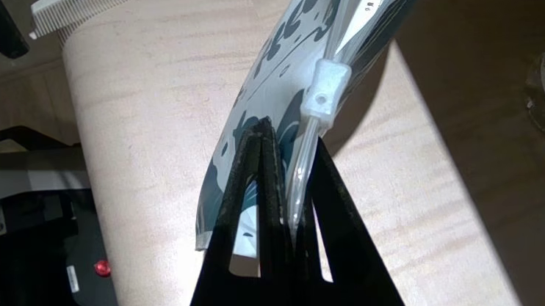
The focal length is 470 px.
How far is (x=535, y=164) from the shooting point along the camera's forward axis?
0.960 ft

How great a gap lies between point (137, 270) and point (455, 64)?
23.4 centimetres

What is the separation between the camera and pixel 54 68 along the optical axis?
115.6 cm

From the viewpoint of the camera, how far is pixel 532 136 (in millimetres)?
299

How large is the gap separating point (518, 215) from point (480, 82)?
8.6 centimetres

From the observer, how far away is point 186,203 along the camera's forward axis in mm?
267

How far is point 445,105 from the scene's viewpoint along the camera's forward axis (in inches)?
11.84

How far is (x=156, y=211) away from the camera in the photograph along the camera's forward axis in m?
0.264

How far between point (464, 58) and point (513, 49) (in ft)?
0.113

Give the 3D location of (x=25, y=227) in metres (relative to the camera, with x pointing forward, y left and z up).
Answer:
(0.800, 0.434, -0.130)

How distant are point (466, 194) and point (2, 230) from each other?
0.787 m

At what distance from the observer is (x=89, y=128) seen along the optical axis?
0.284 metres

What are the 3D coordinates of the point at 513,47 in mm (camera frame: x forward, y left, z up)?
(319, -157, 69)

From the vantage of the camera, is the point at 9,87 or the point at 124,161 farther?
the point at 9,87

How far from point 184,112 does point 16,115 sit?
38.98 inches

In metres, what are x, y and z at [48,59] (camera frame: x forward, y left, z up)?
(1.163, 0.571, 0.237)

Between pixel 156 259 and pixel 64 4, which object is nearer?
pixel 156 259

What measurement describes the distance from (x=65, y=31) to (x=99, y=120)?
69 mm

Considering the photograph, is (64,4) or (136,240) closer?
(136,240)

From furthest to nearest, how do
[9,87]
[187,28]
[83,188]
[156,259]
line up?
[9,87] > [83,188] > [187,28] > [156,259]

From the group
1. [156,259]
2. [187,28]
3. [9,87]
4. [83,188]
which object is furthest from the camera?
[9,87]

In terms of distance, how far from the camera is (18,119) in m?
1.091

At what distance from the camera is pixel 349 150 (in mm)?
286
